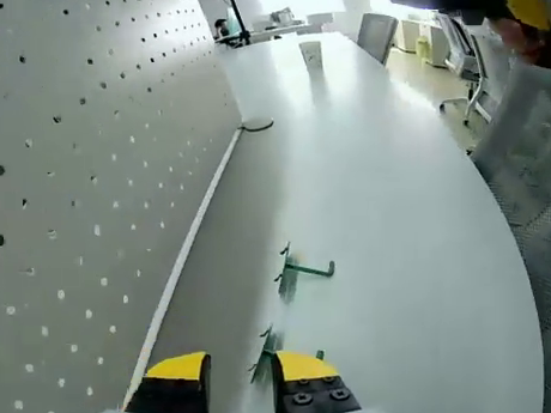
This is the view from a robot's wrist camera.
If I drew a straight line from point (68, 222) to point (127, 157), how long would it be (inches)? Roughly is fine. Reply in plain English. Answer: A straight line from point (68, 222) to point (127, 157) would be 3 inches long.
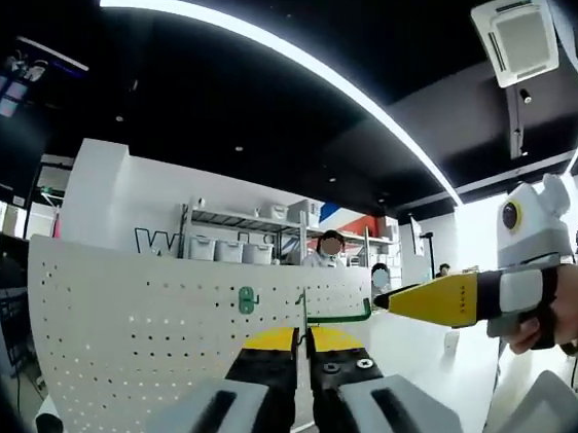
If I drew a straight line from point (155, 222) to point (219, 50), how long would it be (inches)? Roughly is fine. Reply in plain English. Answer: A straight line from point (155, 222) to point (219, 50) would be 81 inches long.
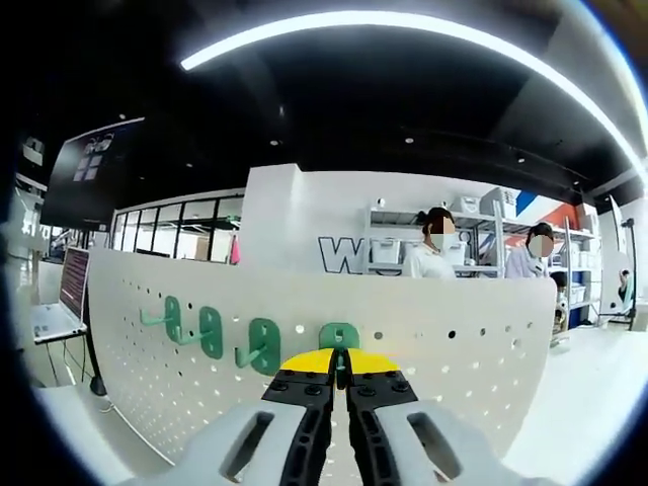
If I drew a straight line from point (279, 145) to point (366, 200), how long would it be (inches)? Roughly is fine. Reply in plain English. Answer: A straight line from point (279, 145) to point (366, 200) would be 54 inches long.
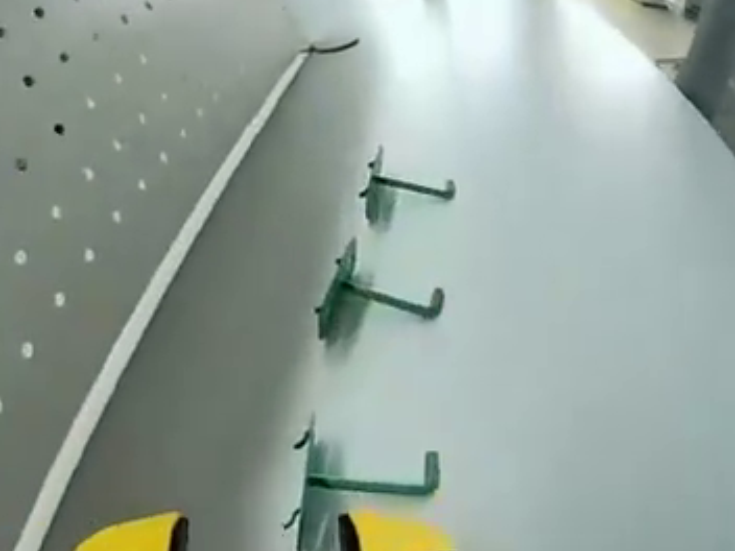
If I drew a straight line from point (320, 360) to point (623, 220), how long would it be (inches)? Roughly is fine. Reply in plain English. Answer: A straight line from point (320, 360) to point (623, 220) would be 6 inches long.
